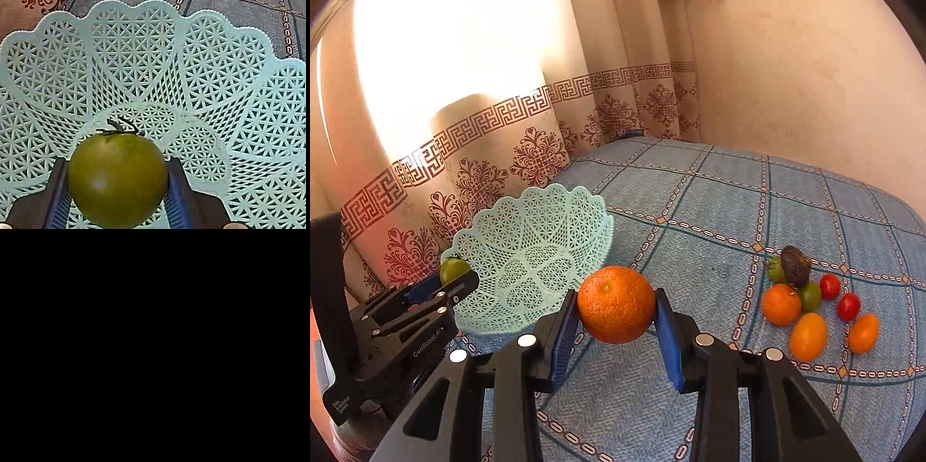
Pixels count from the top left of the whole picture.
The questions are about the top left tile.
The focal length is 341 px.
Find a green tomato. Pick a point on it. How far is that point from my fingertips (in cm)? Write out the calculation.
Where the fingertips would meet: pixel (114, 173), depth ≈ 13.1 cm
Green tomato: pixel (117, 181), depth ≈ 10.2 cm
Forward = object depth - fingertip depth = 10.2 - 13.1 = -2.9 cm
Right of the fingertips ≈ 0.1 cm
Down from the fingertips ≈ -0.5 cm
Total distance = √(forward² + right² + down²) = √((-2.9)² + 0.1² + (-0.5)²) = 2.9 cm
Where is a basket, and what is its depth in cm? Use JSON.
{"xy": [257, 108], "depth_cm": 22.3}
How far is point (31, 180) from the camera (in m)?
0.181
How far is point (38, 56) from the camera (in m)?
0.230
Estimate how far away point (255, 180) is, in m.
0.192
